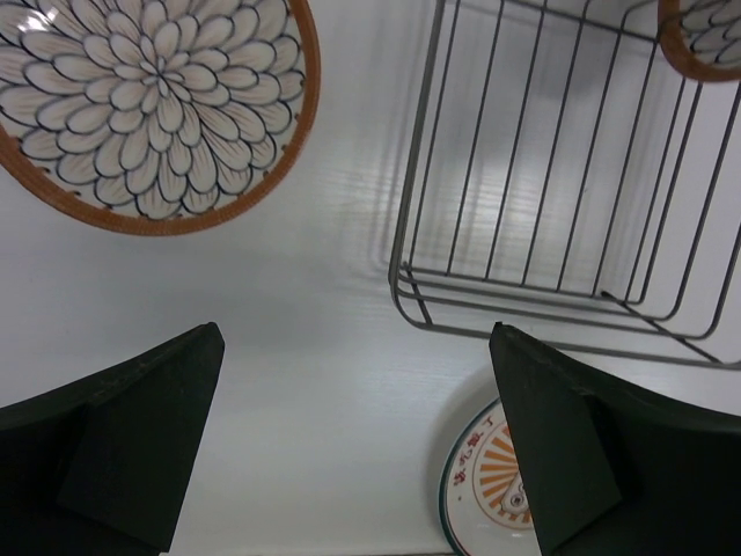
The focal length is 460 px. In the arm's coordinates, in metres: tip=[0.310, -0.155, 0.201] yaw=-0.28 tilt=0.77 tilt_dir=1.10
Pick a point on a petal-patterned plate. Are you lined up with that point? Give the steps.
Petal-patterned plate: pixel (155, 116)
Spot straight below the gripper: (317, 272)
Offset right in the picture ≈ -0.105 m
Offset up in the picture ≈ 0.107 m
Picture right, in the arm's axes = (cos(yaw), sin(yaw)) = (cos(-0.28), sin(-0.28)) = (0.961, -0.276)
Picture up, in the arm's axes = (-sin(yaw), cos(yaw)) = (0.276, 0.961)
Move = offset right × picture right + offset up × picture up = -0.105 × (0.961, -0.276) + 0.107 × (0.276, 0.961) = (-0.071, 0.132) m
Target = tip + move = (0.310, -0.155) + (-0.071, 0.132) = (0.239, -0.023) m
Distance to move = √((-0.071)² + 0.132²) = 0.150 m
Lined up (within 0.02 m)? 0.150 ≥ 0.02, so no
